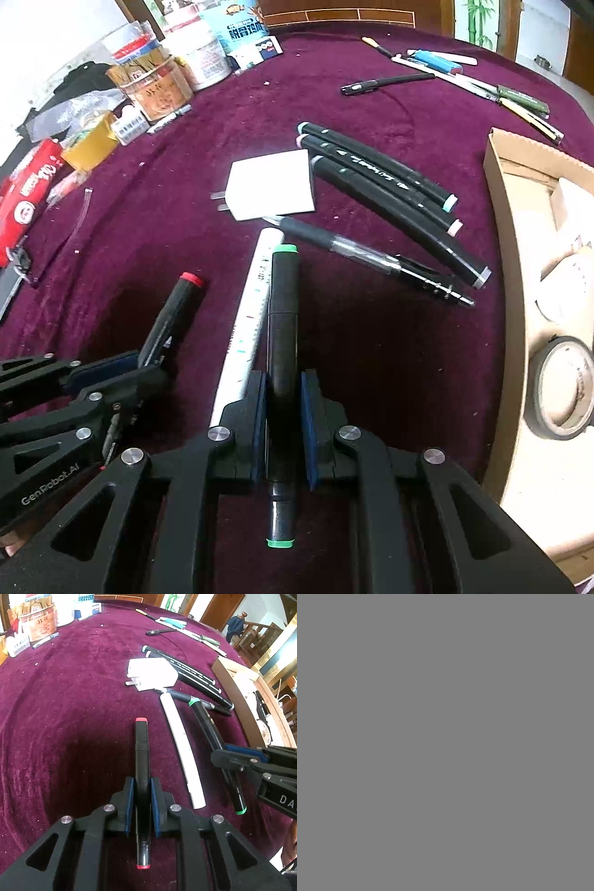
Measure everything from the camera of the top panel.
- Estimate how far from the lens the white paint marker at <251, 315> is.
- about 0.15 metres
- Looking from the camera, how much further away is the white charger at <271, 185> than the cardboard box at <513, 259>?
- about 0.05 metres
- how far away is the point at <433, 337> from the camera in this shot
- about 0.14 metres
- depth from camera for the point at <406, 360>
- about 0.14 metres
